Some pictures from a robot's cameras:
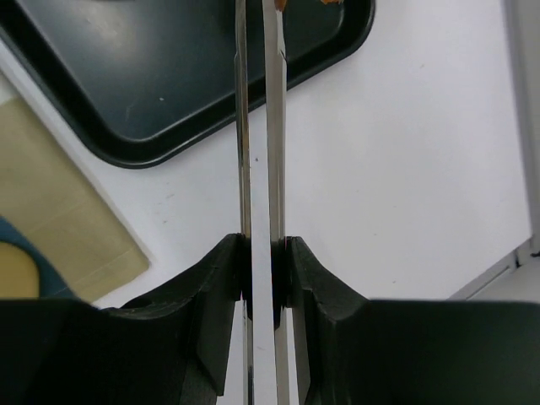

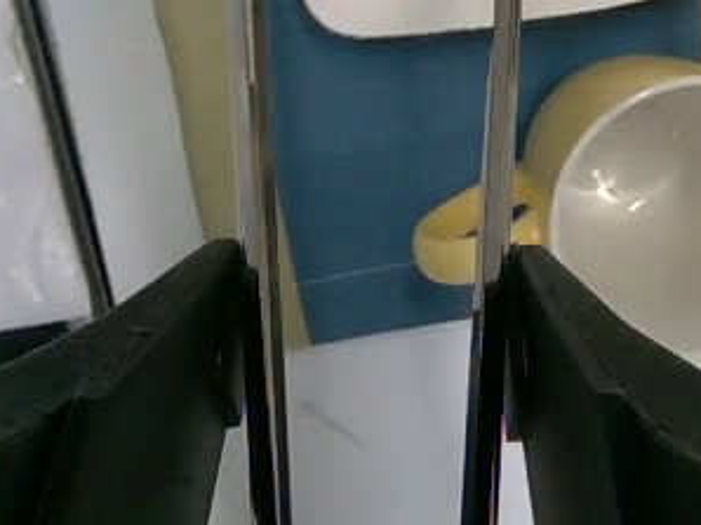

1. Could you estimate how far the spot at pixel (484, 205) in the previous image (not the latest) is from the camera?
396 mm
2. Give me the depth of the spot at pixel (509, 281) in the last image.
139 mm
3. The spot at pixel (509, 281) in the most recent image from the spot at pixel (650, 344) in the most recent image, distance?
40 mm
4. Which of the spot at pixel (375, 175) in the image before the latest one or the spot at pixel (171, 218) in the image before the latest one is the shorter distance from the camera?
The spot at pixel (171, 218) in the image before the latest one
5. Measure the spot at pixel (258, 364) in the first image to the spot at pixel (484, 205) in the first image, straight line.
321 mm
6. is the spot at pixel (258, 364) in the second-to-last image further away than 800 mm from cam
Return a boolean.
False
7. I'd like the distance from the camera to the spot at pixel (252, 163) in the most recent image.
336 mm
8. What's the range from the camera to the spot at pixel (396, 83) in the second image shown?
325 mm
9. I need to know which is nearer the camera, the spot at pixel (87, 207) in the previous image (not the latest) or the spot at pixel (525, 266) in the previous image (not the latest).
The spot at pixel (87, 207) in the previous image (not the latest)
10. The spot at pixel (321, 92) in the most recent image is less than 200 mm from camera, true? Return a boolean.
False
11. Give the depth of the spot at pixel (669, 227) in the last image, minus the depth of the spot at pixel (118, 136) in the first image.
77 mm
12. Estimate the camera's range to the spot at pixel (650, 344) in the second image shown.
100 mm
